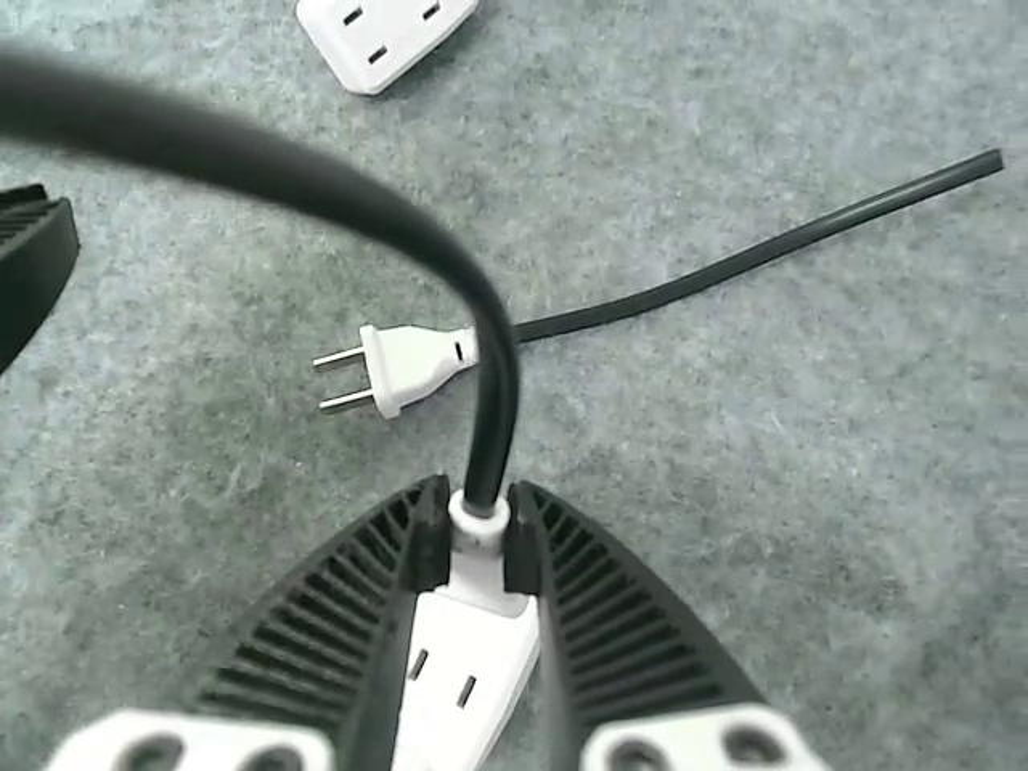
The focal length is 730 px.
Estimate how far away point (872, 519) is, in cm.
18.8
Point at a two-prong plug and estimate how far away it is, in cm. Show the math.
Pixel: (394, 367)
Edge pixels: (394, 417), (397, 327)
Size in pixels = sqrt((397 - 394)^2 + (417 - 327)^2) = 90 px
Physical size ≈ 2.6 cm
Depth = focal length * physical size / size in pixels = 730 * 2.6 / 90 = 21.1 cm
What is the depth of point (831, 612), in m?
0.18
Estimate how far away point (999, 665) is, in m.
0.17
